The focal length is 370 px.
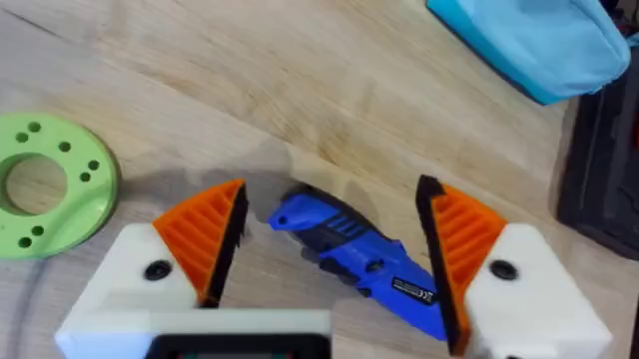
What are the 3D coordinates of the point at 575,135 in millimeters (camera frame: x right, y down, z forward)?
(316, -49, 457)

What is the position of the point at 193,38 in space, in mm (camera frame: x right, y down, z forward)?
(-100, -104, 279)

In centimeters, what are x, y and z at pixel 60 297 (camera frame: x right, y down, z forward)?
(-17.1, 8.0, 23.6)

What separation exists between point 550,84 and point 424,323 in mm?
292

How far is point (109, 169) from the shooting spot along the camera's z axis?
234mm

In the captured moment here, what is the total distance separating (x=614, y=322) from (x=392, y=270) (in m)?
0.396

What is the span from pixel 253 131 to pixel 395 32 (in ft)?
0.583

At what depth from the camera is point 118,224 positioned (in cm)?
25.2

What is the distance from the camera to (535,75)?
1.288 ft

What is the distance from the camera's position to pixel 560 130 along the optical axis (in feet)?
1.495

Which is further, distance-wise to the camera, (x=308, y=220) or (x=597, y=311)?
(x=597, y=311)

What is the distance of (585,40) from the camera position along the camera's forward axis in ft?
1.162

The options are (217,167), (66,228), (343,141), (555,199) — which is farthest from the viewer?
(555,199)

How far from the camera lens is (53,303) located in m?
0.234

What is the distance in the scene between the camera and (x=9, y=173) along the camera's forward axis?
0.739 feet

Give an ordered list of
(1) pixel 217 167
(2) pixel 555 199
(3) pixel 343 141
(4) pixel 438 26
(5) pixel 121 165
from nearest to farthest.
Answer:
(5) pixel 121 165
(1) pixel 217 167
(3) pixel 343 141
(4) pixel 438 26
(2) pixel 555 199

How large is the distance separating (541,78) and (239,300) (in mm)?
379

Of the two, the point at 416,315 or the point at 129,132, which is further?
the point at 416,315

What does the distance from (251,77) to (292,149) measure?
67 mm

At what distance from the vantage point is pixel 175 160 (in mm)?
269

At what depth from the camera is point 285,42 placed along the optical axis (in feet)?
1.017

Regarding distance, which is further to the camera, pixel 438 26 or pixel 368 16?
pixel 438 26

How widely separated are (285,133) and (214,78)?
70 millimetres
